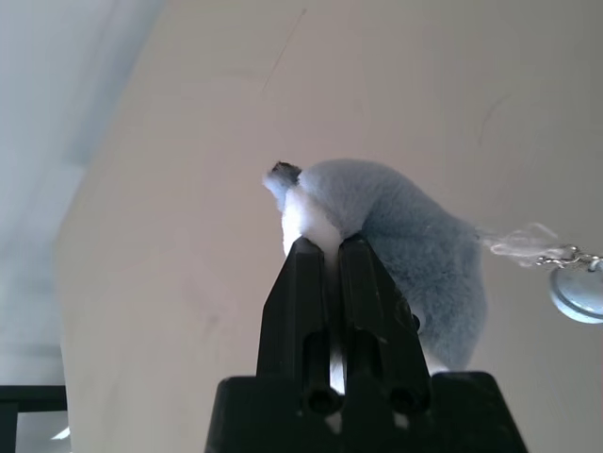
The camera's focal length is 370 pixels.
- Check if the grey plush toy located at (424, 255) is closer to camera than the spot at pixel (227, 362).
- Yes.
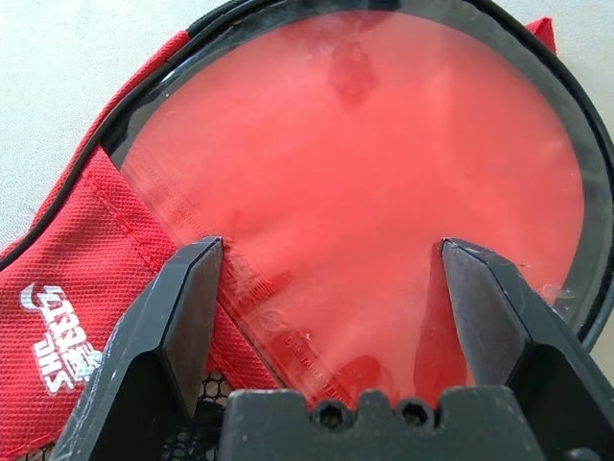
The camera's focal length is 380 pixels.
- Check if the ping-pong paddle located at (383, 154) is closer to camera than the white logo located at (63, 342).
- No.
